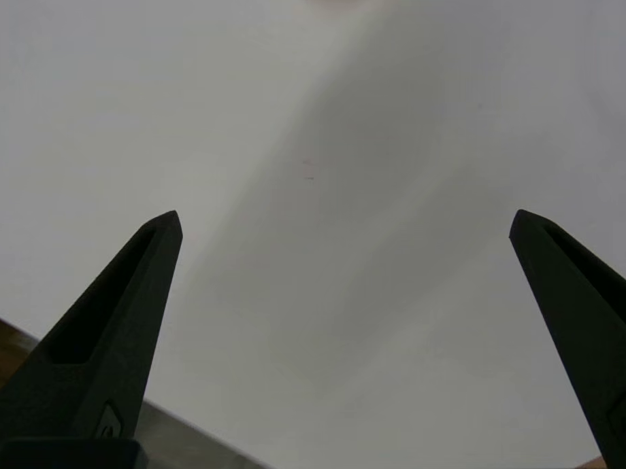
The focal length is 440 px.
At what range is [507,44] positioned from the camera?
0.654 ft

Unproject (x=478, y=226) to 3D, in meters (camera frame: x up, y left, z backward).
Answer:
(0.005, -0.092, -0.244)

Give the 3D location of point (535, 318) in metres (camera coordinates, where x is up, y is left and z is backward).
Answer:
(-0.052, -0.137, -0.265)

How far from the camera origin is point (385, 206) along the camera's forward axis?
24.7 cm

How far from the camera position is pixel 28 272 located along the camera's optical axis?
31.7 cm

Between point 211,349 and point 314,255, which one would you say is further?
point 211,349

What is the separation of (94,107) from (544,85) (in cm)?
23.5

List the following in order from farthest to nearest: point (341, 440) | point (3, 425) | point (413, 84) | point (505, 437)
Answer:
point (341, 440) → point (505, 437) → point (413, 84) → point (3, 425)

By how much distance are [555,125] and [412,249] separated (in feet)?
0.320

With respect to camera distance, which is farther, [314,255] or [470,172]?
[314,255]

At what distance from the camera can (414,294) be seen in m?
0.272

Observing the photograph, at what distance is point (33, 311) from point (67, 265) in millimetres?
63

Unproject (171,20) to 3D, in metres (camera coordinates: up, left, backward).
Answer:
(0.106, 0.070, -0.219)

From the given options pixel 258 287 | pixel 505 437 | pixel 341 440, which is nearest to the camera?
pixel 258 287

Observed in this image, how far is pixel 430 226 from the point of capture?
0.248 m

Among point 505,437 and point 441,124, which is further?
point 505,437

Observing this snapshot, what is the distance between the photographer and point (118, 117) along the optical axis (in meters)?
0.249

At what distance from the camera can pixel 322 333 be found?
29.9 cm

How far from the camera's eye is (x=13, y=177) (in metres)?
0.280

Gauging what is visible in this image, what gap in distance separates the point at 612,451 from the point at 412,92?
0.575ft

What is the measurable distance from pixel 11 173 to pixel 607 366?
12.68 inches

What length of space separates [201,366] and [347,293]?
136 mm

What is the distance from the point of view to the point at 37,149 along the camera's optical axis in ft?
0.877
